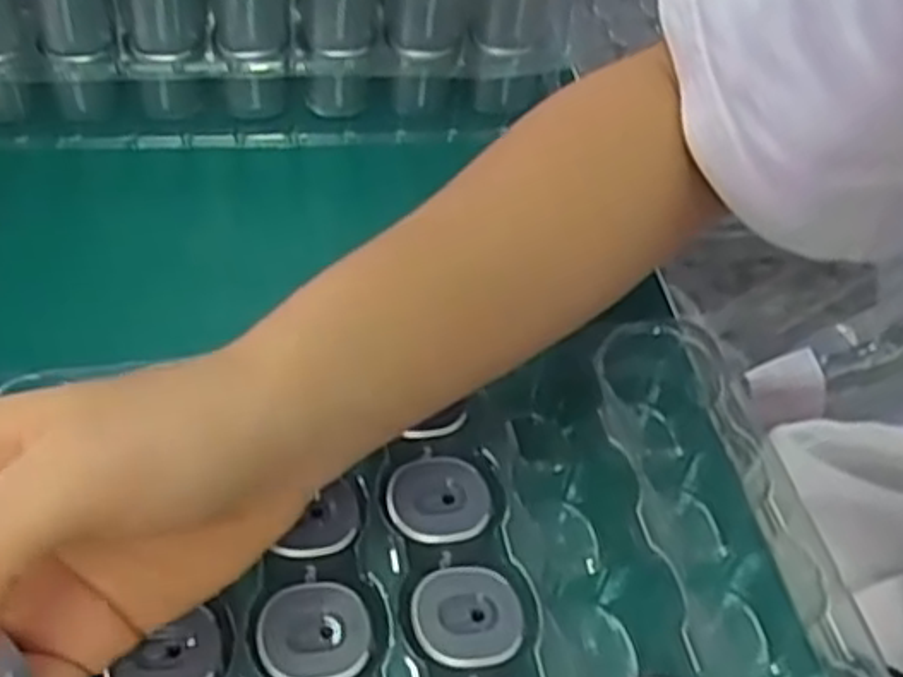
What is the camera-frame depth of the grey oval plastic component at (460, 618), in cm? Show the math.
Opposite edges: (410, 618), (524, 618)
Physical size across the line of sight ≈ 3.0 cm
Size in pixels = 524 − 410 = 114 px
Focal length ≈ 970 px
Depth = focal length × physical size / size in pixels = 970 × 3.0 / 114 = 25.5 cm
